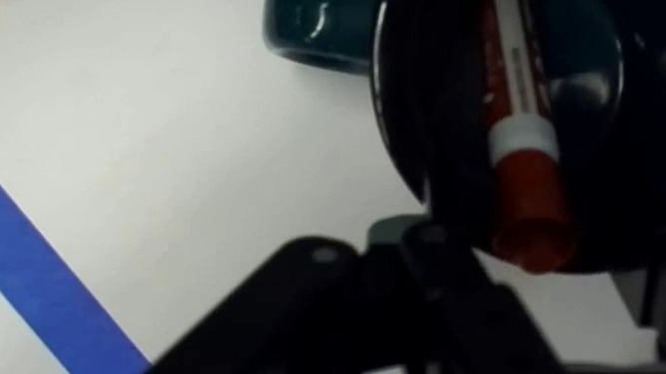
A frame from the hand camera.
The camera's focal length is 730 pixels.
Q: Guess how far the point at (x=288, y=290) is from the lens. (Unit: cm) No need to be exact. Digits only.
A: 11
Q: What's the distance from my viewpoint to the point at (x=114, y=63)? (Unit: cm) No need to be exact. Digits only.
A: 26
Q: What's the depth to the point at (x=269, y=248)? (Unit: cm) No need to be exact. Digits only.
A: 27
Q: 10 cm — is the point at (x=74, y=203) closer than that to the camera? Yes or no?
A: No.
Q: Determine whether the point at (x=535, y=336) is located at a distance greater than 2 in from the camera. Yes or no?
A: Yes.
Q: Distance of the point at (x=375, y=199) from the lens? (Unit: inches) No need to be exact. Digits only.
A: 10
